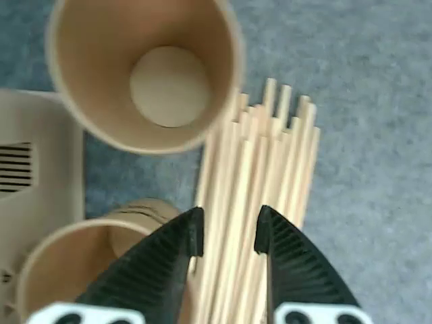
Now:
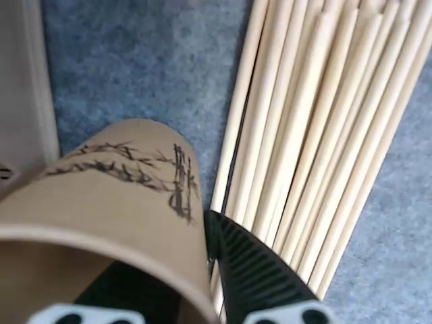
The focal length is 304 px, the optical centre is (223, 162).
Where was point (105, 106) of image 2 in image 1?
[116, 195]
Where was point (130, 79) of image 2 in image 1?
[133, 178]
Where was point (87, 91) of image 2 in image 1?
[106, 186]
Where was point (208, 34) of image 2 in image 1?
[180, 152]
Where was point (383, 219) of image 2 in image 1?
hidden
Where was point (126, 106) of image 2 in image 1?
[130, 194]
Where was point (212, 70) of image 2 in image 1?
[183, 171]
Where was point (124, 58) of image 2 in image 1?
[131, 166]
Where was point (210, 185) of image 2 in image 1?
hidden
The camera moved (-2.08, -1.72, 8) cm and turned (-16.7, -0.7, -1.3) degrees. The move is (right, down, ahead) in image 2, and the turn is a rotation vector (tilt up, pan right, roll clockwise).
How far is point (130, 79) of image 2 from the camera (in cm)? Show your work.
Same point in image 1: (133, 178)
Lens distortion: small
Without the rotation = (133, 178) rotated by (16.7, 0.7, 1.3) degrees = (135, 86)
Parallax in y = 86 - 79 = 7 px, too small to triangulate
Depth by eye ≈ 12.9 cm
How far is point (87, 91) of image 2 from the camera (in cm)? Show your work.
Same point in image 1: (106, 186)
Lens distortion: small
Without the rotation = (106, 186) rotated by (16.7, 0.7, 1.3) degrees = (108, 94)
Parallax in x = 108 - 87 = 21 px
Pixels from centre = 108 - 223 = -115 px
Depth = (focal length · move right - pixels from centre · move ahead) / parallax = (304 · (-2.08) - (-115) · 8) / 21 = (-632.32 - (-920)) / 21 = 287.68 / 21 = 13.7 cm
